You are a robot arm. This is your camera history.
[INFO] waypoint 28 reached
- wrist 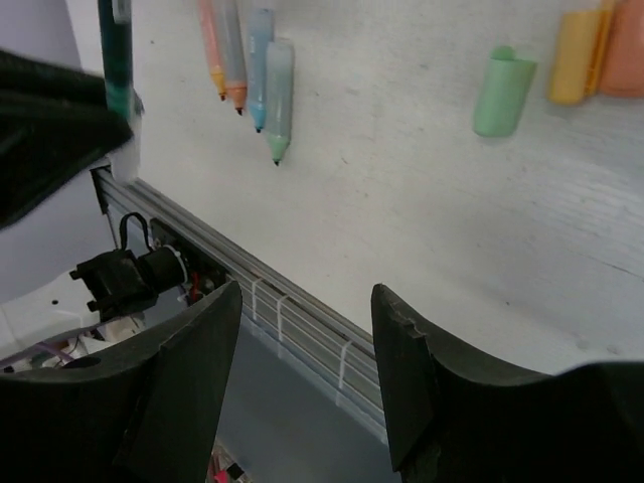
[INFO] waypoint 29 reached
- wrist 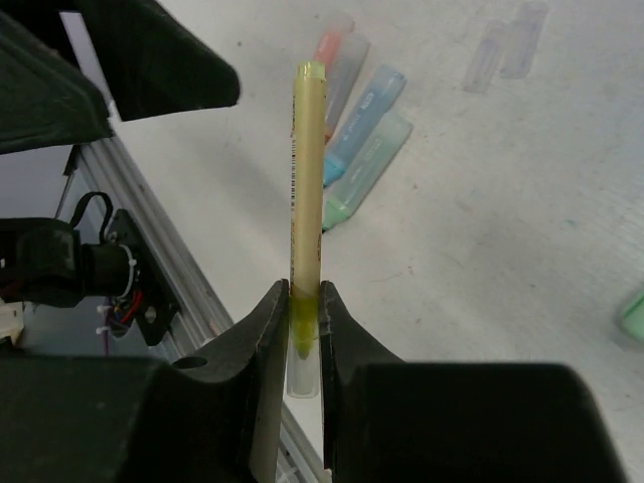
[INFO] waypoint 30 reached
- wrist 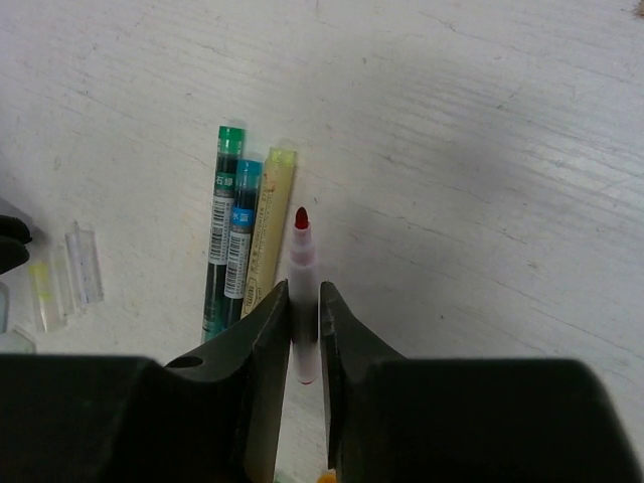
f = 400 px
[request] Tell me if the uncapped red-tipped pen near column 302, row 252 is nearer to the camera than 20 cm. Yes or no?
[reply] yes
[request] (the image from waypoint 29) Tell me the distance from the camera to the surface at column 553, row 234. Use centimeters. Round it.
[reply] The surface at column 553, row 234 sits about 21 cm away.
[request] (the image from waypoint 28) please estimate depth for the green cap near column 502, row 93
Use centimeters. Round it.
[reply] Roughly 20 cm.
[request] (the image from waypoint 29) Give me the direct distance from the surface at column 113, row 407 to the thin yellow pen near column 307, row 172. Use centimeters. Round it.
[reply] Somewhere around 11 cm.
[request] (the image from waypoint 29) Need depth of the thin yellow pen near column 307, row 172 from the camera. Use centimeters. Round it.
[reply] About 14 cm from the camera.
